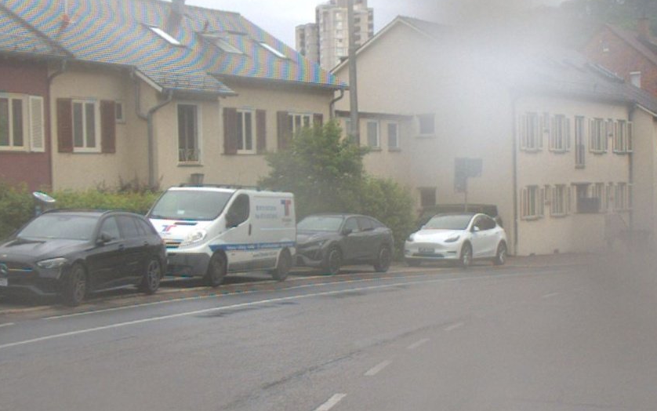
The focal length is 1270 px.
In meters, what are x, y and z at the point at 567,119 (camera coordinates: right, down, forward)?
(10.34, -3.53, 54.61)

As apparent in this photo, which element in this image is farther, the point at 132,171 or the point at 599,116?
the point at 599,116

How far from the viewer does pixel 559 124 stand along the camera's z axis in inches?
2134

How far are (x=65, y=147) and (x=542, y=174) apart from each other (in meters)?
23.5

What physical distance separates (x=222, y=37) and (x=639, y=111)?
81.2 ft

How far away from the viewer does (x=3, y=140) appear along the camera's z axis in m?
34.1

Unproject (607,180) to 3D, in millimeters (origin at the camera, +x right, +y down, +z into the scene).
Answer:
(12996, -1149, 58738)

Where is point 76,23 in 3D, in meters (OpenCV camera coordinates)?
(-7.62, -5.22, 38.70)

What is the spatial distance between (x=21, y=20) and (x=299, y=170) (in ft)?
29.4

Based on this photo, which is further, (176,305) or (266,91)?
(266,91)

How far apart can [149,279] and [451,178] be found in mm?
29698

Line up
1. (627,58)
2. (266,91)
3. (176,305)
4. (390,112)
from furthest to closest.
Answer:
1. (627,58)
2. (390,112)
3. (266,91)
4. (176,305)

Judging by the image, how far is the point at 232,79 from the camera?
137ft

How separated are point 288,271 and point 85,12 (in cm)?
1545

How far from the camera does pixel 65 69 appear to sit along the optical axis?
3518 centimetres

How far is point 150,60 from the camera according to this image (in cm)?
3895

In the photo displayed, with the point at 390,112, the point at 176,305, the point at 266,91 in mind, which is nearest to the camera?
the point at 176,305

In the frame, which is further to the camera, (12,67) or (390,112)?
(390,112)

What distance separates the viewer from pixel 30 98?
1361 inches

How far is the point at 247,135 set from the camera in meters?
43.0

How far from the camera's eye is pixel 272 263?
91.4 ft

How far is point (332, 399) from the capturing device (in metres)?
11.1

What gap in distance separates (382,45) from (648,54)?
84.6 feet
